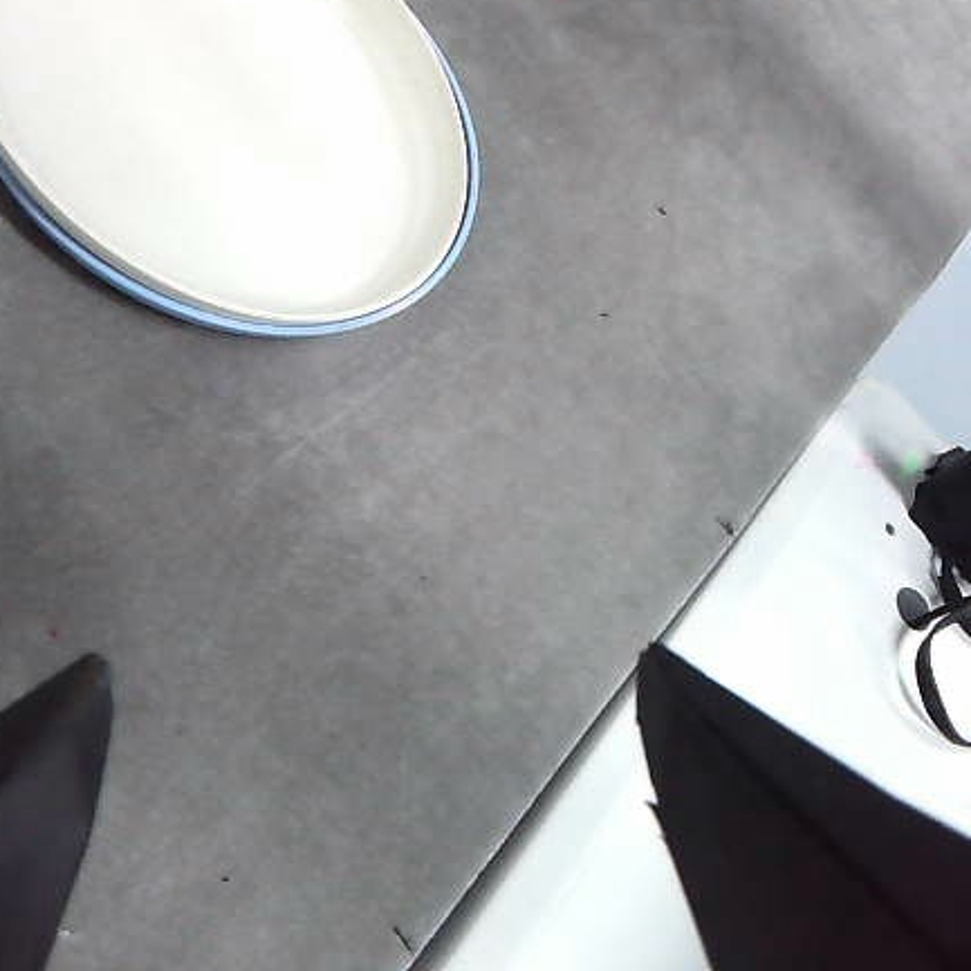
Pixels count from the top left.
Taken left-right from the claw, the white plate located at (x=205, y=97) is located 7 centimetres left.
Relative to the camera, the white plate located at (x=205, y=97) sits at a depth of 40 centimetres.
In the wrist view, the vertical jog that puts the tool tip in line with the white plate located at (x=205, y=97) is 5 centimetres up.
